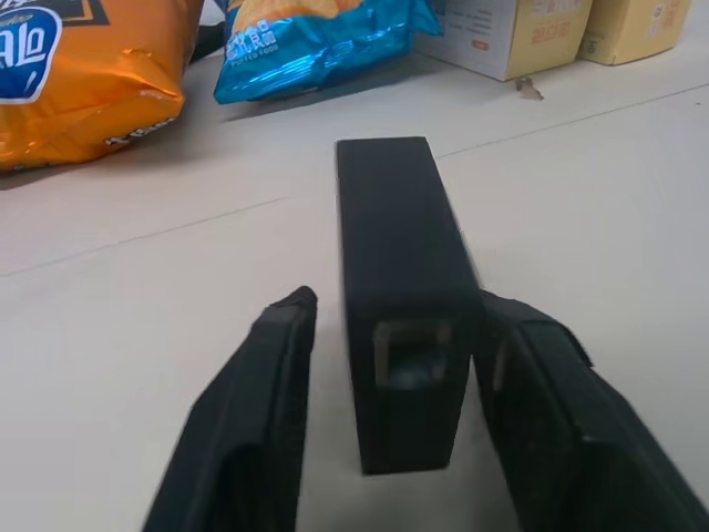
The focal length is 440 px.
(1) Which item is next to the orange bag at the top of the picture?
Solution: A shiny blue snack packet is next to the orange bag.
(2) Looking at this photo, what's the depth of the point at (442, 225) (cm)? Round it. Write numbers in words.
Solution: Nine centimetres
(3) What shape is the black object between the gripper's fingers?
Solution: A long rectangular block
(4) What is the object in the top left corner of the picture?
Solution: It is a shiny orange packet with a blue and white logo.
